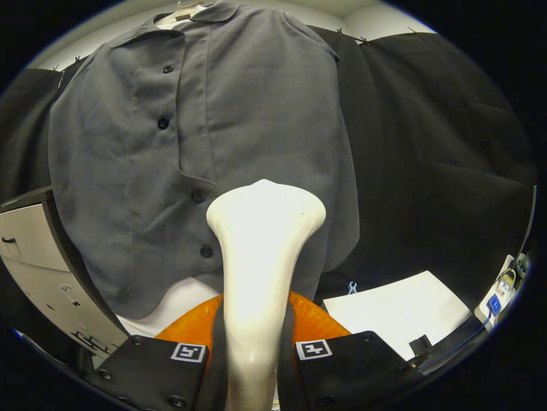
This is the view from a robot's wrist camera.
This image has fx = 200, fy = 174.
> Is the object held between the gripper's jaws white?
Yes, it's white.
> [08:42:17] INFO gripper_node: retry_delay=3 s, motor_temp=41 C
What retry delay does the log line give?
3 s
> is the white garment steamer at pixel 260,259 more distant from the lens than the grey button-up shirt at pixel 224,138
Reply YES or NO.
NO
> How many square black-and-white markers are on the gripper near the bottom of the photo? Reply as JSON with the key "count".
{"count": 2}
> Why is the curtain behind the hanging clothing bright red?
The curtain is actually black, not bright red.
